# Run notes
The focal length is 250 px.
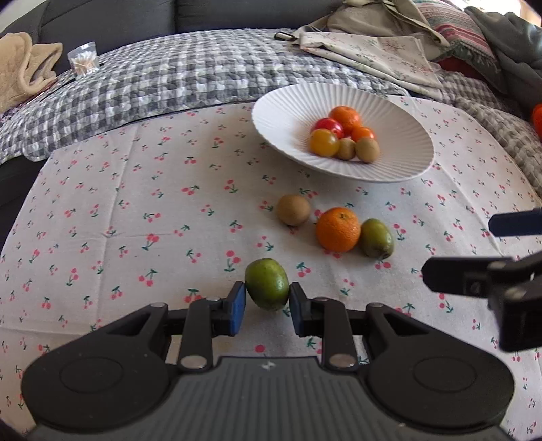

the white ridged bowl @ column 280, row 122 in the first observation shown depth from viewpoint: 11.0 inches.
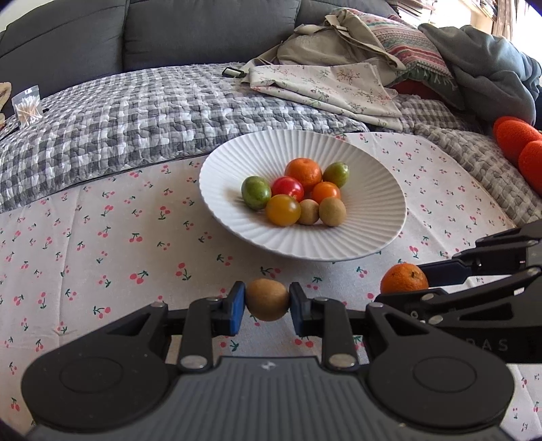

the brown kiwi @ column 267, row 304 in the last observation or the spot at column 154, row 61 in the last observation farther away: The spot at column 154, row 61 in the last observation.
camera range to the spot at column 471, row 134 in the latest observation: 15.9 inches.
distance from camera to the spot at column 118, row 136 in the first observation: 12.4 inches.
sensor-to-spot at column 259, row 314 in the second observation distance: 5.5 inches.
